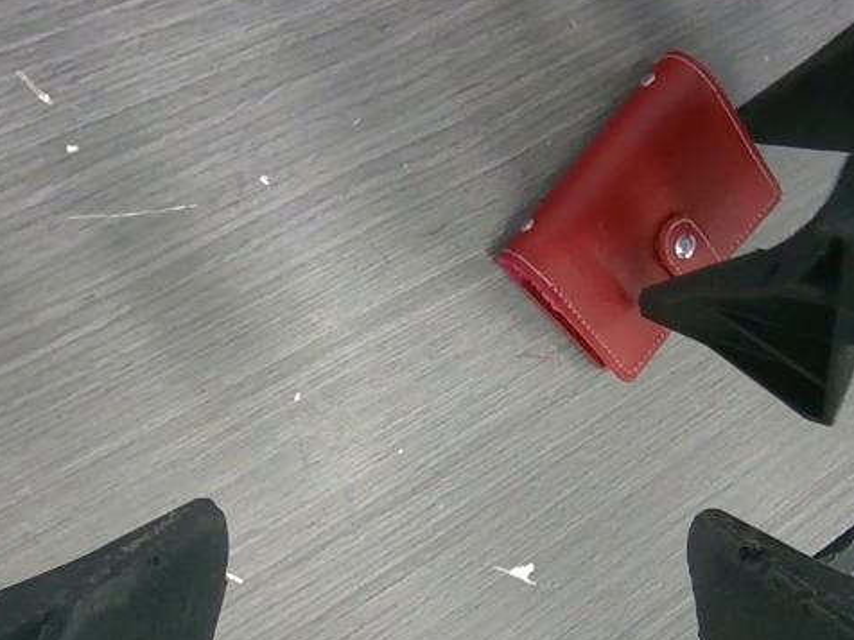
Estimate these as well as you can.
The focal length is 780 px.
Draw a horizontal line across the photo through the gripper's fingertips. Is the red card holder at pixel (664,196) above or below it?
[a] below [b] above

b

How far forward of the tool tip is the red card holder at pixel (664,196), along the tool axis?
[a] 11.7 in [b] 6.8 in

b

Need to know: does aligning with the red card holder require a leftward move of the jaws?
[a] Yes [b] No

b

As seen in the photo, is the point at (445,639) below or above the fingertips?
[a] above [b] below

b

